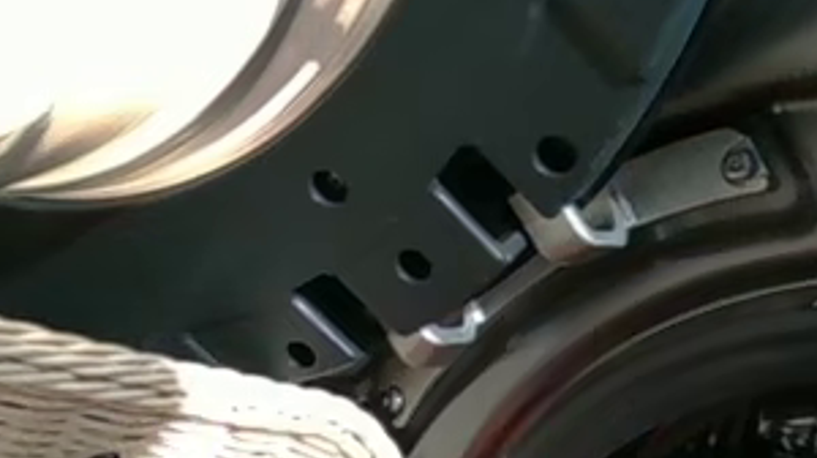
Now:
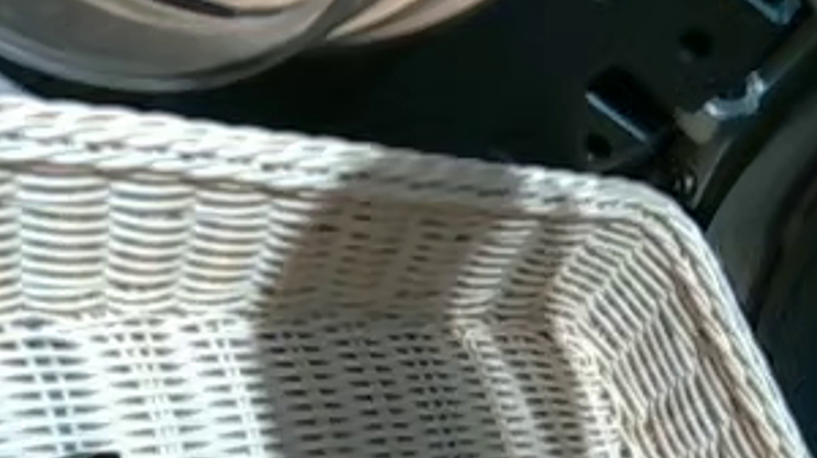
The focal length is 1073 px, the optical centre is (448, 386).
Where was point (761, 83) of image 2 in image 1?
[479, 314]
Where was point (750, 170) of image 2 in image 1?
[459, 400]
